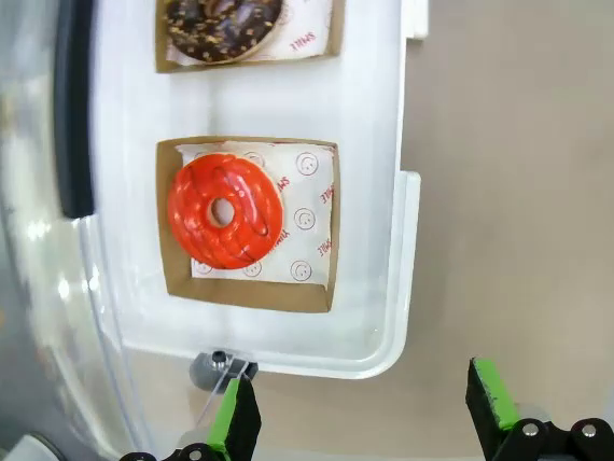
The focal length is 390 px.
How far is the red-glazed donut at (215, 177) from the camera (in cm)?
29.4
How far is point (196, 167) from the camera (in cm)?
27.2
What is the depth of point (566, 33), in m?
0.236
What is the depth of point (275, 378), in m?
0.376
